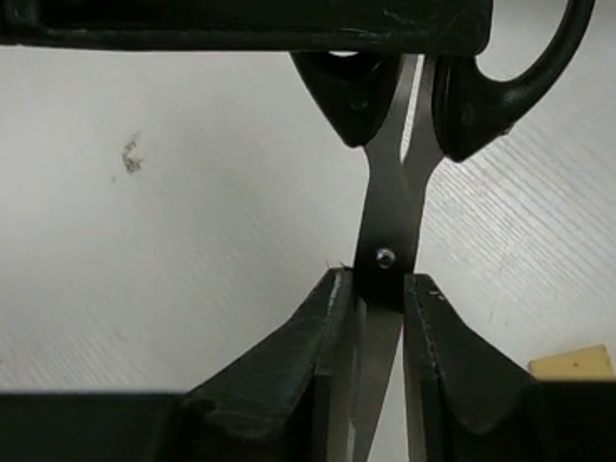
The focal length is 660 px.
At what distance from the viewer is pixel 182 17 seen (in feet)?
0.367

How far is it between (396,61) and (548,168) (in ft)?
0.621

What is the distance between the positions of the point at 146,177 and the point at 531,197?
0.192 meters

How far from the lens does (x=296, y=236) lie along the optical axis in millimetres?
320

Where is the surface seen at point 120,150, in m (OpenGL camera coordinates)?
(-0.098, 0.043, -0.356)

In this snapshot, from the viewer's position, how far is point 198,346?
316 millimetres

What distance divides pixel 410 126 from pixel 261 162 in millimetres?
197

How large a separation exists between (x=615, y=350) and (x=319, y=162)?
161mm

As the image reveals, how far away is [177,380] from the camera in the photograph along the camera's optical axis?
1.031 feet

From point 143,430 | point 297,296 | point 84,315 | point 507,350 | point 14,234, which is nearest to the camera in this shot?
point 143,430

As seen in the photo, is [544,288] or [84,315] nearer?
[544,288]

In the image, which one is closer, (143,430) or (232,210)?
(143,430)

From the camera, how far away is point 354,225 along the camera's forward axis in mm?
315

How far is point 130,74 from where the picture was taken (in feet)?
1.207

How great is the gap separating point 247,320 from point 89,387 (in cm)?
8.0

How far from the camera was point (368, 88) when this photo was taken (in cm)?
13.9

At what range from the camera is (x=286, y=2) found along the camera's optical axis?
4.49 inches

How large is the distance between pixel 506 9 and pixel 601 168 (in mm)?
99

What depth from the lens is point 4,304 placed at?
345 millimetres

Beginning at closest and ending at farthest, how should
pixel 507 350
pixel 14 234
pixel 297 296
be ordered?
pixel 507 350
pixel 297 296
pixel 14 234

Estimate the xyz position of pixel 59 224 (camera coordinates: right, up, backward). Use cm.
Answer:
(-12.6, 0.4, -35.1)

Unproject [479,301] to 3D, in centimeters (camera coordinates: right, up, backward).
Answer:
(7.7, -3.2, -29.3)

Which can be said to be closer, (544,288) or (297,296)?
(544,288)
